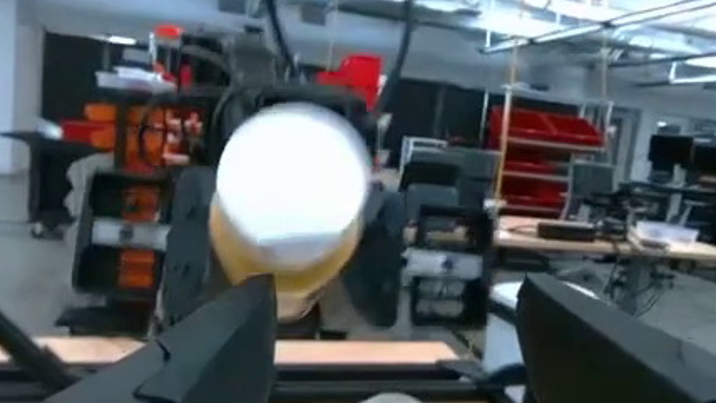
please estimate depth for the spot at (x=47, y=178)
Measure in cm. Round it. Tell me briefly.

Relative to the camera, the spot at (x=47, y=178) sits at a depth of 365 cm.

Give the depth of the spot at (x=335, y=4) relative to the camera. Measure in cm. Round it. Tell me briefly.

The spot at (x=335, y=4) appears at a camera distance of 519 cm.

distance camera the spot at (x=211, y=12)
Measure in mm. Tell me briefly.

From where the picture was taken, the spot at (x=211, y=12) is about 5235 mm away.

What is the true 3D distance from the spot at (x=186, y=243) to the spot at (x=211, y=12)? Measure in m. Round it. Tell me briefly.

Going straight from the spot at (x=186, y=243) to the spot at (x=211, y=12) covers 5.53 m.

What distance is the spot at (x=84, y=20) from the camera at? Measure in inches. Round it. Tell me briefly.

The estimated depth of the spot at (x=84, y=20) from the camera is 200 in.

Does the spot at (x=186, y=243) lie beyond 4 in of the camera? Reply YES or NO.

YES

